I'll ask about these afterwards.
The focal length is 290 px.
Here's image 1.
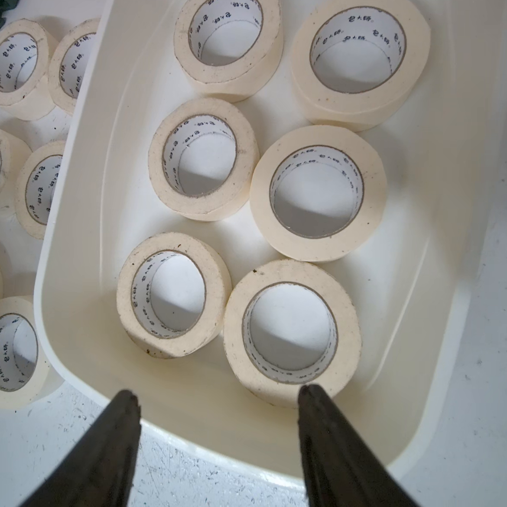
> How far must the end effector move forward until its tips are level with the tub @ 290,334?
157 millimetres
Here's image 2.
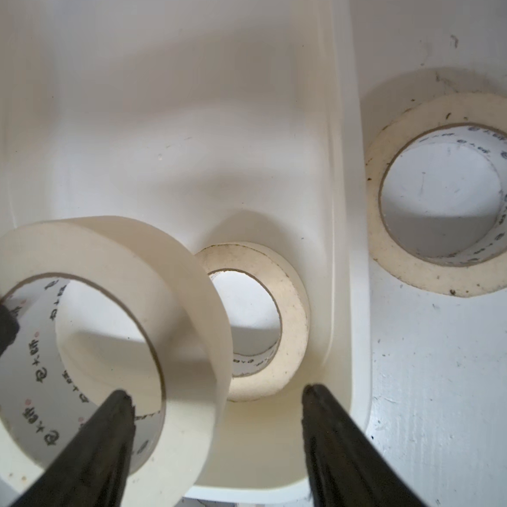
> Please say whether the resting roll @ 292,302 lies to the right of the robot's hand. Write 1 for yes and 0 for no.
1
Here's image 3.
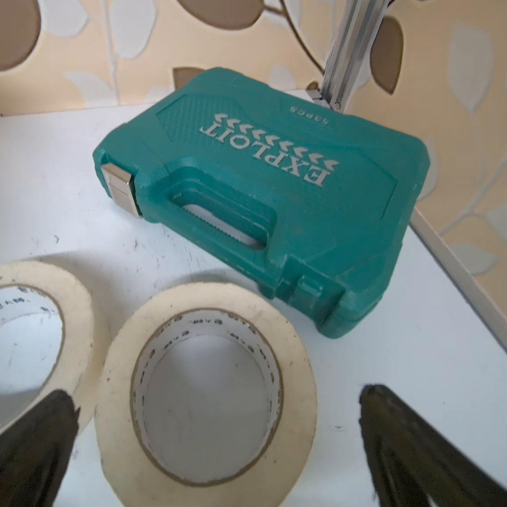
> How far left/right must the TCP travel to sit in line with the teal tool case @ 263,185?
right 37 millimetres
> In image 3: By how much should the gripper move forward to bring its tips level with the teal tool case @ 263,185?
150 millimetres
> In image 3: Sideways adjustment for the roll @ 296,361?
right 46 millimetres
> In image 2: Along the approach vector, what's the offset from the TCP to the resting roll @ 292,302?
111 millimetres
